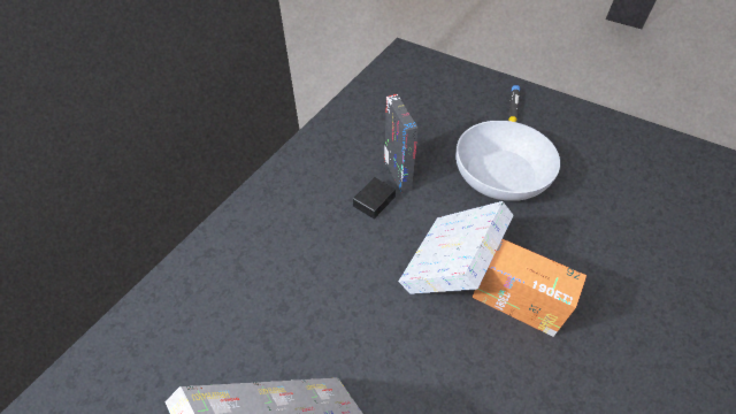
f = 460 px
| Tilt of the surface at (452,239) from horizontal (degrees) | 48 deg |
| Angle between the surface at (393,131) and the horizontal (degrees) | 90 deg |
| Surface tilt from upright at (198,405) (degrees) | 31 deg |
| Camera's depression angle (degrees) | 51 deg |
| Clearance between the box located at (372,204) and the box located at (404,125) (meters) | 0.012 m |
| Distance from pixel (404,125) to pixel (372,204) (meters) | 0.120 m |
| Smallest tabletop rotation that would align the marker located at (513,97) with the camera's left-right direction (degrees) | 75 deg |
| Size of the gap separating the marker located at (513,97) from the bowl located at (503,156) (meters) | 0.029 m |
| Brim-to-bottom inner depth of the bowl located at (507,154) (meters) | 0.039 m |
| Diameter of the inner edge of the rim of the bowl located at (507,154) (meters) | 0.142 m |
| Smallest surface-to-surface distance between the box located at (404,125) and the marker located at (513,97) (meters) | 0.197 m |
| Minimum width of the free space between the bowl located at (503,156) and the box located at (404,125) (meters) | 0.067 m |
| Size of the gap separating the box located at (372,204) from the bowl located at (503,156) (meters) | 0.096 m |
